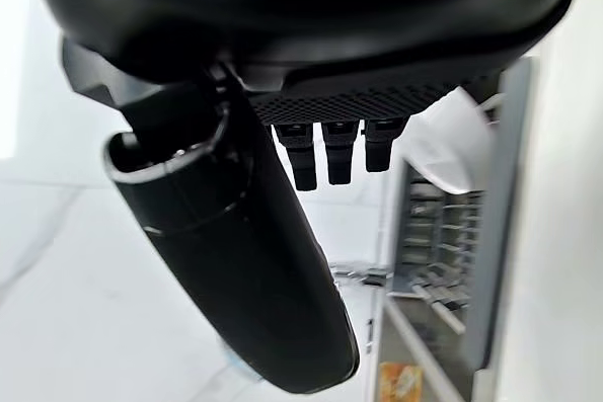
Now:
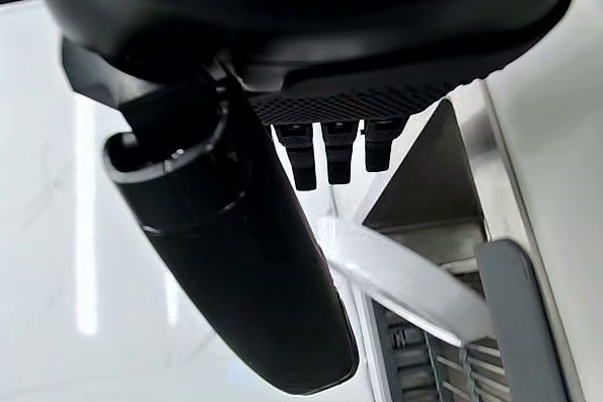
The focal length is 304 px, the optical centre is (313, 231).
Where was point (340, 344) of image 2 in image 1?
on the gripper
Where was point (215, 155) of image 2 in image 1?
on the gripper
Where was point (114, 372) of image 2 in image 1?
hidden
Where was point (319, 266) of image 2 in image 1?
on the gripper
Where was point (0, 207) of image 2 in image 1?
hidden
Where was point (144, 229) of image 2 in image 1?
on the gripper
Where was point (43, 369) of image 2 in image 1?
hidden
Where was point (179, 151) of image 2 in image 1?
on the gripper
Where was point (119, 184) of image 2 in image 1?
on the gripper
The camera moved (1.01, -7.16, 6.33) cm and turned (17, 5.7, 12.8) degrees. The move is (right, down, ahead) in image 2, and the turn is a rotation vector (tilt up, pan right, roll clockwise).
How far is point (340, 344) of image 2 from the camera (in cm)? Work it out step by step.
Same point in image 1: it moves with the camera, so can't triangulate
Depth by eye ~ 8.3 cm
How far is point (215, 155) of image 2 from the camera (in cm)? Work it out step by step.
Same point in image 1: it moves with the camera, so can't triangulate
Depth by eye ~ 5.1 cm
